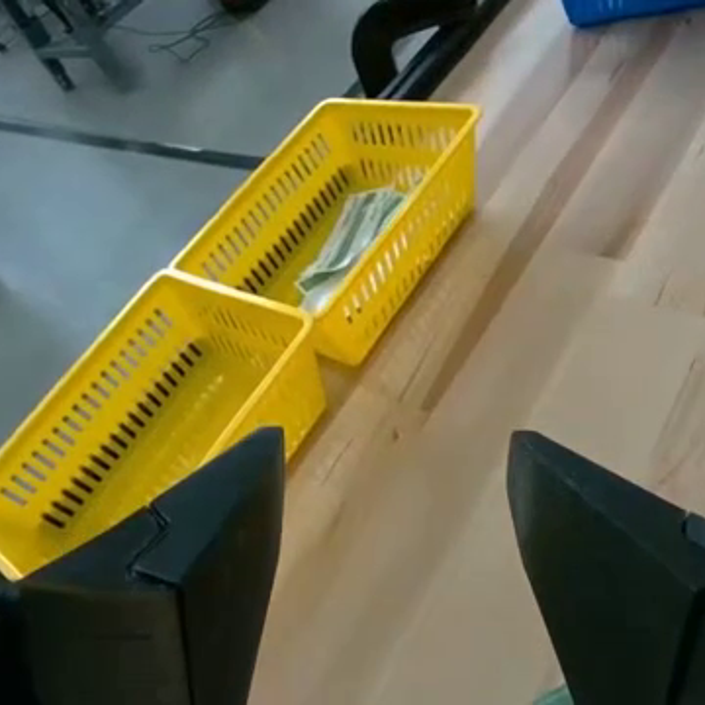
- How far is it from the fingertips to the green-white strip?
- 27.8 centimeters
